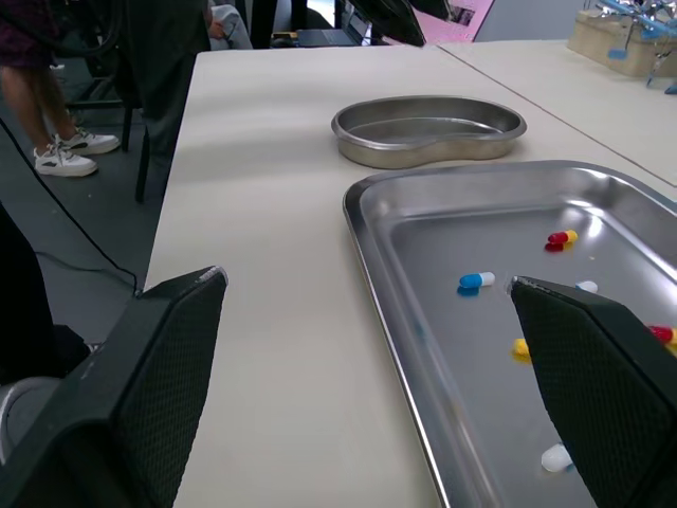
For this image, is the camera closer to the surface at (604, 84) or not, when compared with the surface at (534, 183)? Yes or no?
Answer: no
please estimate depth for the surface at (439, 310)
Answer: approximately 21.7 centimeters
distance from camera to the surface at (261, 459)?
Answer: approximately 15.7 centimeters
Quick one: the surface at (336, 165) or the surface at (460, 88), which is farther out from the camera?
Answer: the surface at (460, 88)
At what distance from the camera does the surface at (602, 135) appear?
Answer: approximately 40.8 centimeters
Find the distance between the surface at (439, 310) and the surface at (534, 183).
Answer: approximately 14.4 centimeters
